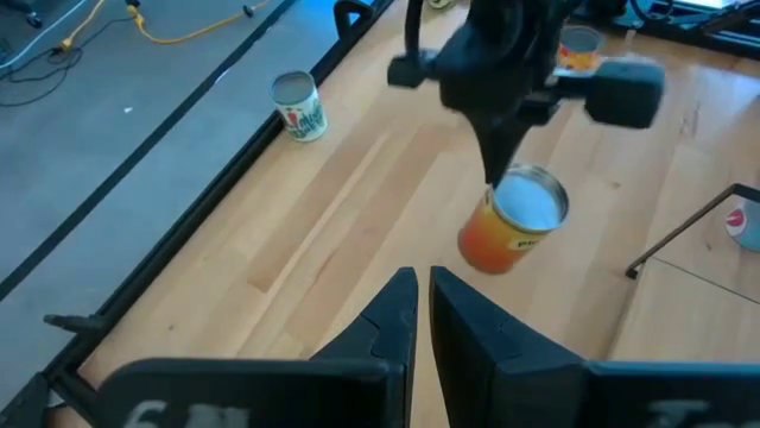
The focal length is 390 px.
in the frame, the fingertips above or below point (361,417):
above
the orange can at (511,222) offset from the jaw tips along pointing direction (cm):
19.4
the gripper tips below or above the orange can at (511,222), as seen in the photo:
below
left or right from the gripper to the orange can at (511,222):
right
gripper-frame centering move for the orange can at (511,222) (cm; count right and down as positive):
[9.2, 5.5]
